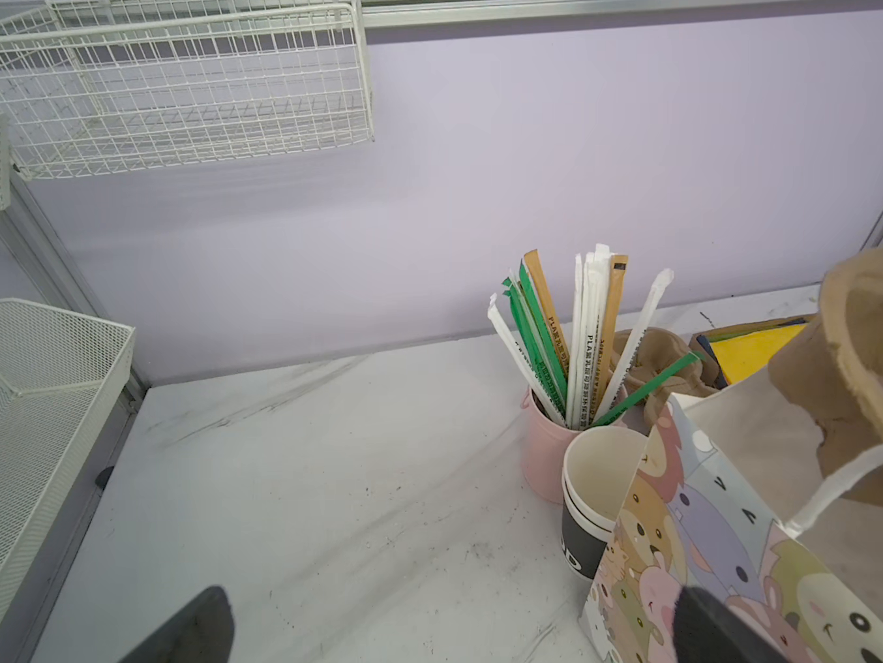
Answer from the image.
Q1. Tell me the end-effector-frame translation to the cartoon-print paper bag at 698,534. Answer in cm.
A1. right: 11.1, then down: 7.1, then forward: 8.7

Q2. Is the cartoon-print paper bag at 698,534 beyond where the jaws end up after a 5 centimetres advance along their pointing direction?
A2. Yes.

